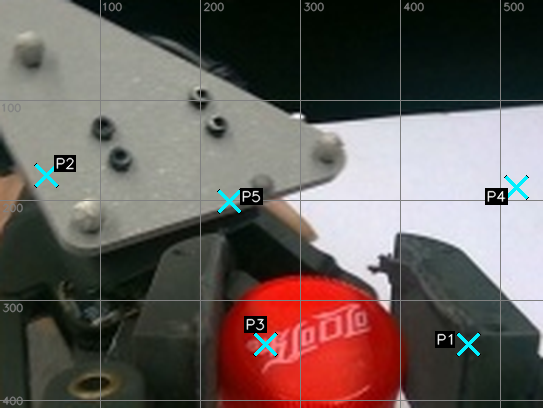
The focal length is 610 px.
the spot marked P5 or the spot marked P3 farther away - the spot marked P5
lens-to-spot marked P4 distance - 45cm
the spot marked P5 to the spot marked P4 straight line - 39cm
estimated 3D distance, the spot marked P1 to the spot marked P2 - 8cm
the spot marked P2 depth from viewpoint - 11cm
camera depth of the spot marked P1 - 7cm
